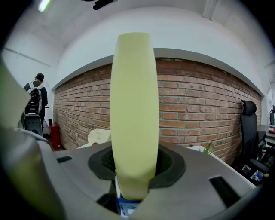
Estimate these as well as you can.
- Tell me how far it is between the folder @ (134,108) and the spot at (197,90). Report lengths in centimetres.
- My estimate is 59.0 centimetres.
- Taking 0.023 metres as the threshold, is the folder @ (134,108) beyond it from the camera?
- Yes.
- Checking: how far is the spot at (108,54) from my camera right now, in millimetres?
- The camera is 411 millimetres from the spot at (108,54).
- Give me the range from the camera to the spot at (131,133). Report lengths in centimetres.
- Its depth is about 5.6 centimetres.
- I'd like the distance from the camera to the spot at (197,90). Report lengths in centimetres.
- Maybe 39.0 centimetres.
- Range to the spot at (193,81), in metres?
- The spot at (193,81) sits about 0.398 metres away.
